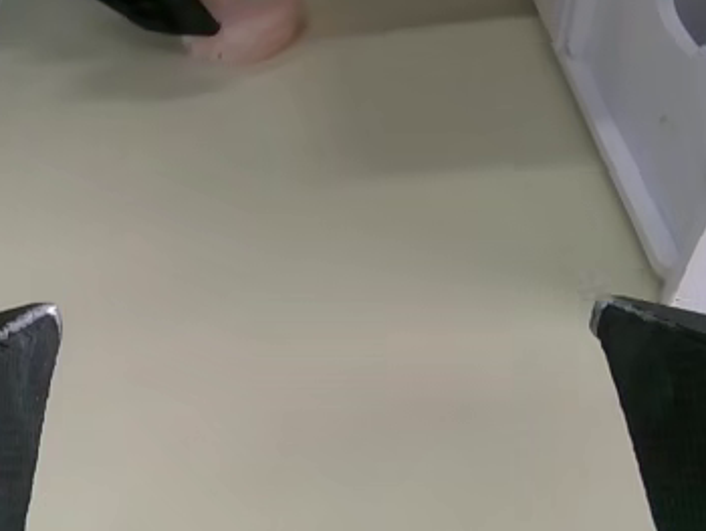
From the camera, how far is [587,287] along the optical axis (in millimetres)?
248

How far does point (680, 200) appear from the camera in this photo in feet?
0.767

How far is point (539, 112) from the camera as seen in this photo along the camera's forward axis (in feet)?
0.987

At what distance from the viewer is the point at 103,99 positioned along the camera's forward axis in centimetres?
30.9

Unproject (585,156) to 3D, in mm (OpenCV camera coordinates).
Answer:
(80, -38, 286)

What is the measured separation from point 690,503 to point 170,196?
0.717 ft

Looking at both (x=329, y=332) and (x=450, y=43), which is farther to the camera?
(x=450, y=43)

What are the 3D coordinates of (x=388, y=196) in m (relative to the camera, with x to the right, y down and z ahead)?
(0.011, -0.023, 0.273)

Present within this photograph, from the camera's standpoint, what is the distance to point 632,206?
0.253m

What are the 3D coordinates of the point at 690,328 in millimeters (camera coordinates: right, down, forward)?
(35, 6, 86)

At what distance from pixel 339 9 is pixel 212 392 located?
197 millimetres

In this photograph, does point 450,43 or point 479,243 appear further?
point 450,43

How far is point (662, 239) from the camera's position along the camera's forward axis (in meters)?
0.243

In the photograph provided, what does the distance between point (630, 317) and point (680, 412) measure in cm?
1.5

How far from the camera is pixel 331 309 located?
241mm

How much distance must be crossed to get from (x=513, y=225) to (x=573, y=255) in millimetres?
21

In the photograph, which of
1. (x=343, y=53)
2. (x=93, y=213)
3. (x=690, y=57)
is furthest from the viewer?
(x=343, y=53)

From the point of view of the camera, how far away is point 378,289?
24.6cm

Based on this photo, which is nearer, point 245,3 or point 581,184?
point 581,184

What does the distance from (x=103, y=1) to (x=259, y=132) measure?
82 millimetres

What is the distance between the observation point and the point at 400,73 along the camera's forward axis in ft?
1.040

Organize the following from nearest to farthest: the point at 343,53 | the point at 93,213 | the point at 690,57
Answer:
the point at 690,57 → the point at 93,213 → the point at 343,53

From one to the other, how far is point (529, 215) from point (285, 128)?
94mm
